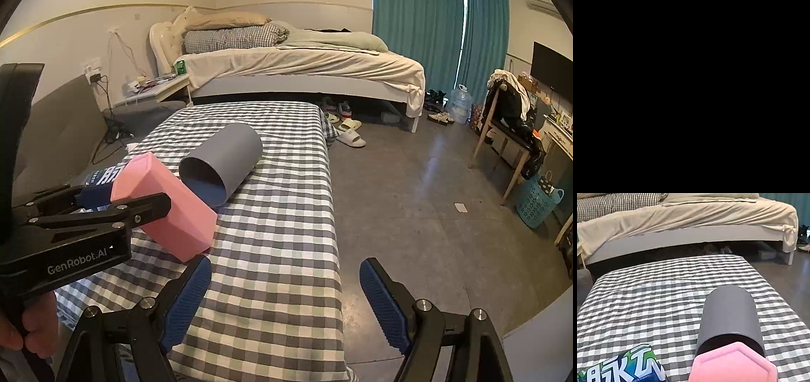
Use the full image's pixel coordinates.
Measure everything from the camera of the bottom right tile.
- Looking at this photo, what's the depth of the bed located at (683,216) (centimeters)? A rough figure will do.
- 151 cm
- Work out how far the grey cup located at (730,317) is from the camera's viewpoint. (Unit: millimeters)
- 194 mm
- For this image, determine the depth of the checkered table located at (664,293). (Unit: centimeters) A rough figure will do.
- 37 cm
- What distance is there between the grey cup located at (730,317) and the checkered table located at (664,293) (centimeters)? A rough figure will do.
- 20 cm
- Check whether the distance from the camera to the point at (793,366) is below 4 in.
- no
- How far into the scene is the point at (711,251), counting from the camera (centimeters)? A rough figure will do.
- 187 cm
